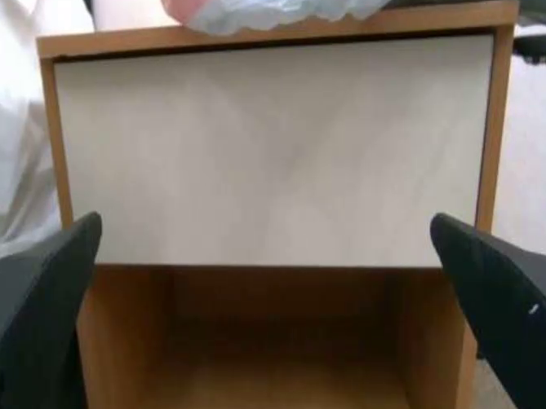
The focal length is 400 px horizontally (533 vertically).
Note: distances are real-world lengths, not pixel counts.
Now find how far the spot at pixel x=418, y=58 is from the spot at pixel x=299, y=32.
They're about 9.2 cm apart.

Give me the direct distance from the spot at pixel x=166, y=290 to the spot at pixel x=433, y=28.
That's roughly 50.6 cm.

Give the depth of the spot at pixel x=155, y=257 relative to the camera.
I'd estimate 37.1 cm.

what depth is the spot at pixel x=299, y=32 at
30.2 cm from the camera.

Find the depth of the spot at pixel x=418, y=58.
Somewhere near 31.8 cm.

Say whether the spot at pixel x=166, y=290 sits closer to the lens than the spot at pixel x=433, y=28 does. Yes or no?
No.

How far does the camera sit from the spot at pixel x=299, y=241?
Roughly 36.1 cm.

